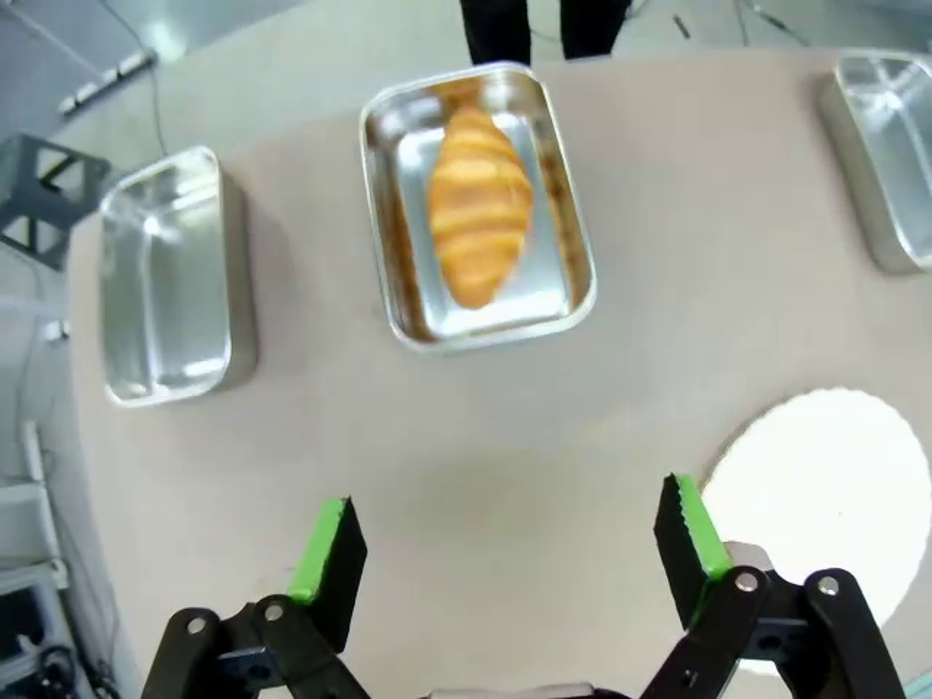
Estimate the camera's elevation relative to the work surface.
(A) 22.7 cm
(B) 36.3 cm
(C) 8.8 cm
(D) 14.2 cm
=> (B)
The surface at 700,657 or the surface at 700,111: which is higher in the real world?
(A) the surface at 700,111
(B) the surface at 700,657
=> (B)
